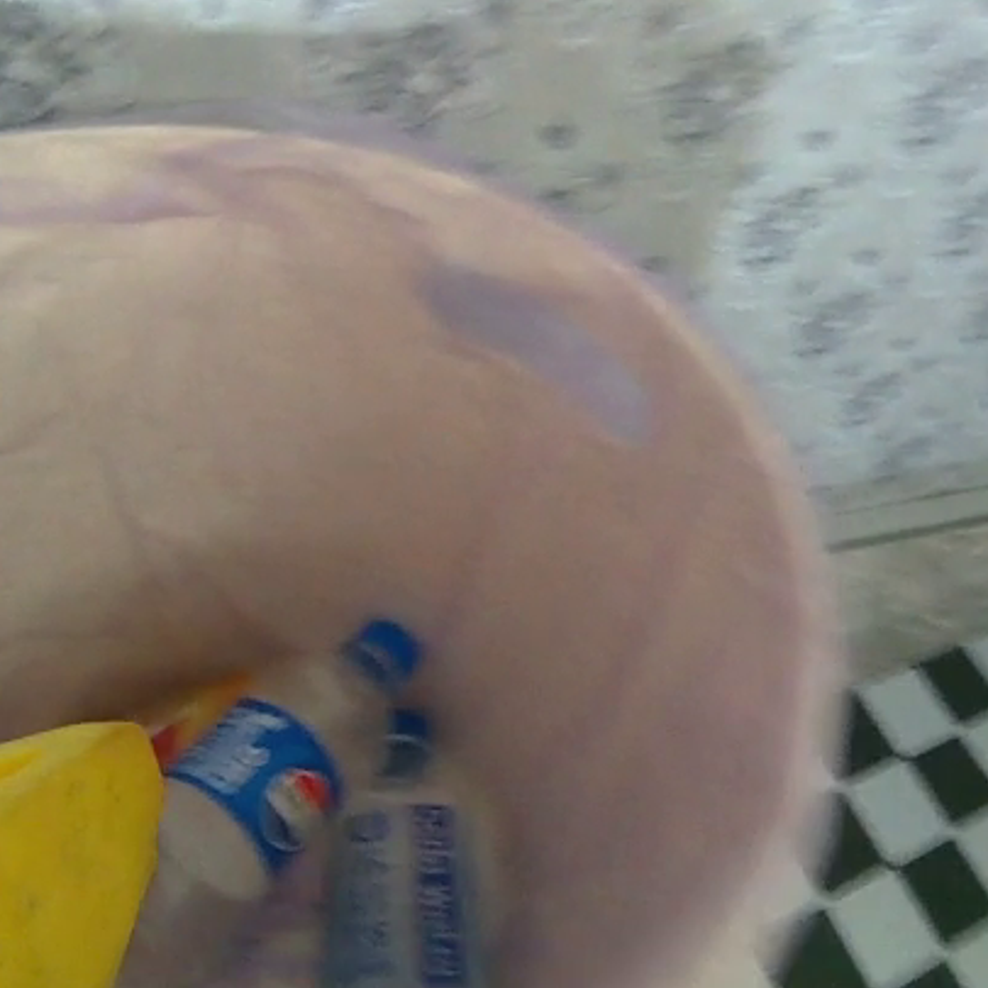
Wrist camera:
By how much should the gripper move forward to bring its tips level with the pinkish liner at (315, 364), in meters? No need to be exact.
Roughly 0.23 m.
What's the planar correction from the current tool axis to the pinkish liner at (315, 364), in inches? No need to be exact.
4 in left, 2 in down.
